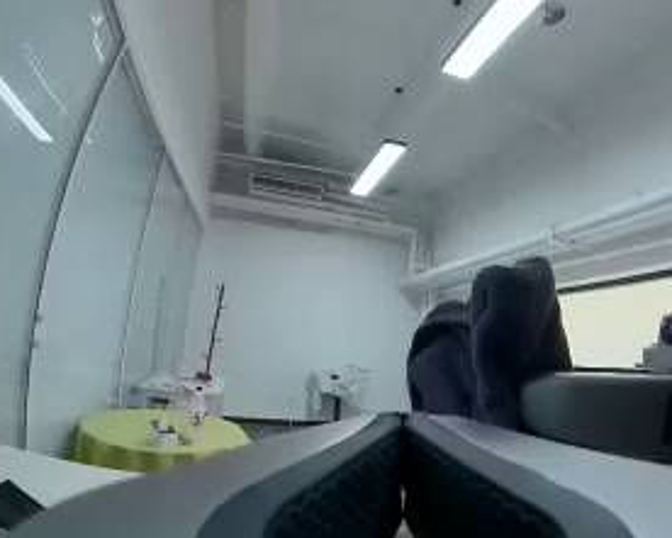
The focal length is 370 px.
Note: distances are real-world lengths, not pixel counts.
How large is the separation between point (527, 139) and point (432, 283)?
1.993 meters

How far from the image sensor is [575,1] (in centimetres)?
161.0

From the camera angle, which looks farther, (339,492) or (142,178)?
(142,178)

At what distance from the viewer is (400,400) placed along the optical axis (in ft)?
14.556

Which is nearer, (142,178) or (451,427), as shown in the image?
(451,427)

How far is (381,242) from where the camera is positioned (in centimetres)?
485.6

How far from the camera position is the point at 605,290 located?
2.500 metres

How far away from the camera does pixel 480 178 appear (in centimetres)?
368.1

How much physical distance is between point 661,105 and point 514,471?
289.1 centimetres

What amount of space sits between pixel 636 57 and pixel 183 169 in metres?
3.578

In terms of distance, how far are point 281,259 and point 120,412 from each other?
2.841 meters

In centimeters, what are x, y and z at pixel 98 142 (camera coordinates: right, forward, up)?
(-105.6, 146.2, 52.9)

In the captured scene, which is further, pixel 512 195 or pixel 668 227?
pixel 512 195

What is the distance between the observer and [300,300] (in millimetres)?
4421

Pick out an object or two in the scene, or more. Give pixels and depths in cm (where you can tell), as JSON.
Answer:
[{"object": "yellow round table", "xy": [161, 439], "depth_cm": 139.2}, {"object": "cloth", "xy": [490, 342]}]

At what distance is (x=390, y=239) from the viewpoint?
4.897 m

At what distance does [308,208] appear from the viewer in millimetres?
4401

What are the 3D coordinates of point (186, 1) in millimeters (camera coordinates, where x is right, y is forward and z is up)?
(-972, 1886, 1595)
